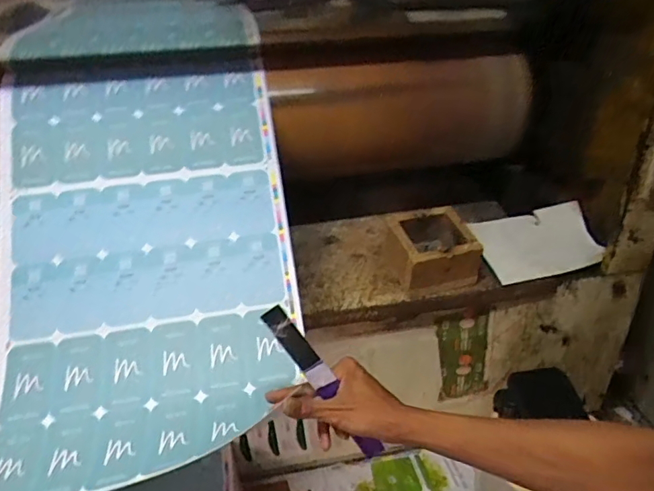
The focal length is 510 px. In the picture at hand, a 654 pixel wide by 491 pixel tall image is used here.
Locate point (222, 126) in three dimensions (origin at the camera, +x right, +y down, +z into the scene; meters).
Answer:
(-0.150, -0.169, 0.730)

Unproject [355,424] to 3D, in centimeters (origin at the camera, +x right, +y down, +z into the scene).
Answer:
(2.9, 18.2, 51.9)

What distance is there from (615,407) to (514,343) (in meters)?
0.46

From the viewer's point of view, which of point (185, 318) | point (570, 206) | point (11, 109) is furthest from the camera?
point (570, 206)

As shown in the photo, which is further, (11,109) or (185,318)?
(11,109)

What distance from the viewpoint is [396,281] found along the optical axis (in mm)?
854

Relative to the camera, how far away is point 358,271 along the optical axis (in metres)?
0.88

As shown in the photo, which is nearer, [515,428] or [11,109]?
[515,428]

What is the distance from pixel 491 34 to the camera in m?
0.84

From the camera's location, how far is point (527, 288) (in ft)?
2.82

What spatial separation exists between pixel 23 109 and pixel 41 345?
32.9cm

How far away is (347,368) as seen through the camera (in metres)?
0.55

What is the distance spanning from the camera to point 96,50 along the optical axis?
734mm

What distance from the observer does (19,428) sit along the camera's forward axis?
558 mm

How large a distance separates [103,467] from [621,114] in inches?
37.24

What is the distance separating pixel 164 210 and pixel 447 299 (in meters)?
0.46

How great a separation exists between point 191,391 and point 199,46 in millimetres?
487

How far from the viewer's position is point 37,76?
0.75 m

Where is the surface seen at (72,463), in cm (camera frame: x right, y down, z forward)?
(-26.3, 22.5, 52.7)

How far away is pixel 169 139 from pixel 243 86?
0.442ft

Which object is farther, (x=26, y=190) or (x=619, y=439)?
(x=26, y=190)

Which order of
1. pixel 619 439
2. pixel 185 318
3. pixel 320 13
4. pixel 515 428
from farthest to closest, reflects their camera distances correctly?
pixel 320 13 → pixel 185 318 → pixel 515 428 → pixel 619 439

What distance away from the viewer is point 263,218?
2.237ft
